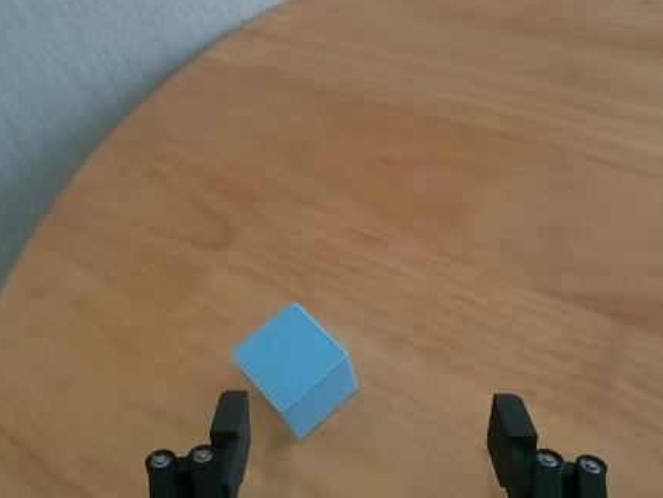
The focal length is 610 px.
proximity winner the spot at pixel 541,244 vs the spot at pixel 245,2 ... spot at pixel 541,244
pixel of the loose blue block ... 295,369
